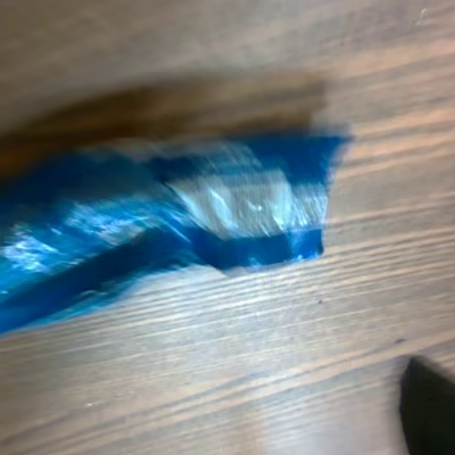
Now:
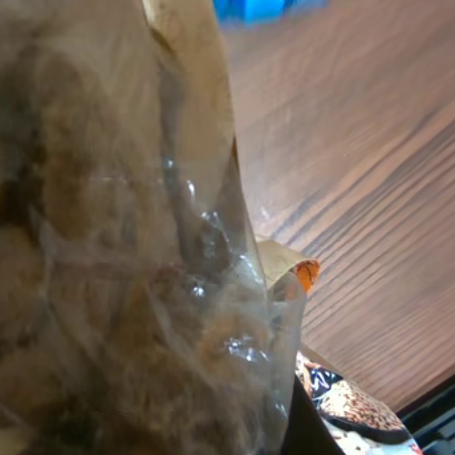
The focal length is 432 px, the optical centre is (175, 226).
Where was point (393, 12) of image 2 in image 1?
[402, 257]
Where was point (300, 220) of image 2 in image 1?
[234, 387]
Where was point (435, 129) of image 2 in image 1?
[398, 353]
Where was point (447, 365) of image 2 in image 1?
out of view
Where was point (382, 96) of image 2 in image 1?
[358, 318]
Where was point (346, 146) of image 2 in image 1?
[304, 346]
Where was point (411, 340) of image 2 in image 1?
out of view
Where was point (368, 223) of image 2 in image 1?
[299, 403]
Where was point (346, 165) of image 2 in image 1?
[298, 359]
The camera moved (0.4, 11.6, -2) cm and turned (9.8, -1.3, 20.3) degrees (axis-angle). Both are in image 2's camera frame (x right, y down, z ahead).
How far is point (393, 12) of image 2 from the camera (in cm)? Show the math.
Same point in image 1: (402, 257)
Lens distortion: small
Corrected for the turn = (402, 257) rotated by (-9.8, 1.3, -20.3) degrees = (427, 247)
Disparity in y = 247 − 12 = 235 px
Pixels from centre = 247 − 226 = 21 px
Depth = (focal length × move down − pixels from centre × move ahead) ÷ disparity = (432 × 11.6 − 21 × (-2)) ÷ 235 = (5011.2 − (-42)) ÷ 235 = 5053.2 ÷ 235 = 21.5 cm
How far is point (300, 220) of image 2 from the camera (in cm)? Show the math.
Same point in image 1: (234, 387)
Lens distortion: small
Corrected for the turn = (234, 387) rotated by (-9.8, 1.3, -20.3) degrees = (319, 441)
Disparity in y = 441 − 220 = 221 px
Pixels from centre = 441 − 226 = 215 px
Depth = (focal length × move down − pixels from centre × move ahead) ÷ disparity = (432 × 11.6 − 215 × (-2)) ÷ 221 = (5011.2 − (-430)) ÷ 221 = 5441.2 ÷ 221 = 24.6 cm
